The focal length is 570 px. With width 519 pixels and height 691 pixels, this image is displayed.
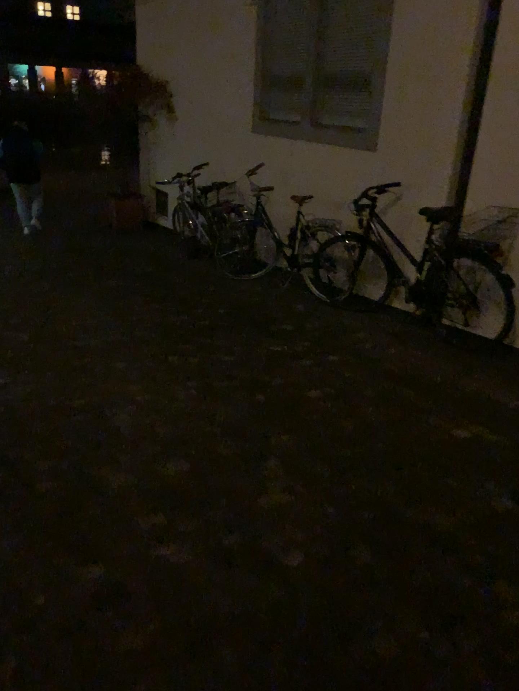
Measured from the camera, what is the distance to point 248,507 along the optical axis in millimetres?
2168

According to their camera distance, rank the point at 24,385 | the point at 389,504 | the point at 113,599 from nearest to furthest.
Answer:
the point at 113,599 → the point at 389,504 → the point at 24,385

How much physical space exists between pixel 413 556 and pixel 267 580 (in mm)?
508

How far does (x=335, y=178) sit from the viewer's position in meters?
4.97

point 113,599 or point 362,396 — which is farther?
point 362,396

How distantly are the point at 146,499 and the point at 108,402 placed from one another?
0.92 m

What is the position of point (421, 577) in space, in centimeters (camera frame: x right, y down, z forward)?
(52, 76, 182)

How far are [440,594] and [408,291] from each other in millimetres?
3077

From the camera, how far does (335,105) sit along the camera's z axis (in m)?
4.77

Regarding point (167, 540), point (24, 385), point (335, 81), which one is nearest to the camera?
point (167, 540)

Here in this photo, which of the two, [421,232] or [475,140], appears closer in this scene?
[475,140]

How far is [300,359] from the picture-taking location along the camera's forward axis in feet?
12.2

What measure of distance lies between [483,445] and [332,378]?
100cm

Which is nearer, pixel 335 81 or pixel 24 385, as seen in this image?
pixel 24 385

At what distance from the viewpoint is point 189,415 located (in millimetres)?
2883

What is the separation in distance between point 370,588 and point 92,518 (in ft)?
3.27

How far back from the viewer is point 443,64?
12.8 ft

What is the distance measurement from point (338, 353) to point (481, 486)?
1626mm

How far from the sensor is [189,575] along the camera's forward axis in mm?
1808

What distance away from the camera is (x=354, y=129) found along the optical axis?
4.66m

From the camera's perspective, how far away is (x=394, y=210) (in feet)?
14.8

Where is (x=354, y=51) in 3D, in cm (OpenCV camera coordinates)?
(75, -226, 449)

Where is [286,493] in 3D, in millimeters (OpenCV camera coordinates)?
(111, 619, 2262)
